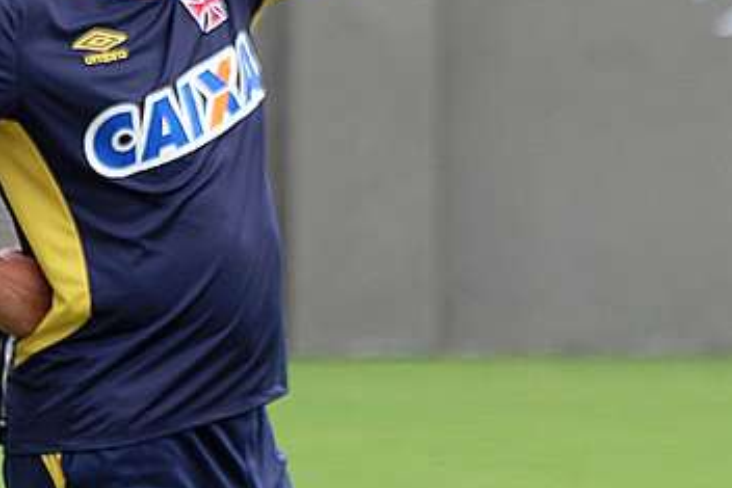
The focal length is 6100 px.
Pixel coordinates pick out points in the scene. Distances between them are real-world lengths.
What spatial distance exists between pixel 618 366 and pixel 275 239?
15.8 m

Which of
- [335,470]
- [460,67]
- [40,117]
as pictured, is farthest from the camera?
[460,67]

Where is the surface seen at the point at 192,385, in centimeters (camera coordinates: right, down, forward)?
(-28, 23, 984)

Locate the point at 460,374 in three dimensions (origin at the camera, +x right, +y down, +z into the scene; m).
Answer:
(0.39, 0.54, 25.27)

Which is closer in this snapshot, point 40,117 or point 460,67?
point 40,117

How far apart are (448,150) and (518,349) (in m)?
0.94

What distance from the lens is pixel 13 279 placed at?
975 cm

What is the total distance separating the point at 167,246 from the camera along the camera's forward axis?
32.3ft

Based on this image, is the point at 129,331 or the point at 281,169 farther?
the point at 281,169

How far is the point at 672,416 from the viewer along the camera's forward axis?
74.1 feet

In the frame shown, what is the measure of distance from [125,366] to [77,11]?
1.90ft

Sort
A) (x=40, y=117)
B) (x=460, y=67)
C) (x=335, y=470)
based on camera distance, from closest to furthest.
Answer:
(x=40, y=117), (x=335, y=470), (x=460, y=67)

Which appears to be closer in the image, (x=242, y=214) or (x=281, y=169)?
(x=242, y=214)

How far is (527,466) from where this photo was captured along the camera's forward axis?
20.0 meters

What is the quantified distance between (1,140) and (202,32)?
1.26ft

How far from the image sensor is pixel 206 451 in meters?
9.85

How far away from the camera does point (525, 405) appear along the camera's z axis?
914 inches

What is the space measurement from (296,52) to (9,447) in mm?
16468

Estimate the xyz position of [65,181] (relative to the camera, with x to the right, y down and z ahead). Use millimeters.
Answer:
(-483, -100, 9806)

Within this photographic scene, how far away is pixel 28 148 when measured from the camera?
32.3 ft

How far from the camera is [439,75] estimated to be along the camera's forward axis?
26736 millimetres

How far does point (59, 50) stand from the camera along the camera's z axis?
978cm

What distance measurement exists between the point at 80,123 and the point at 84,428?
495 mm
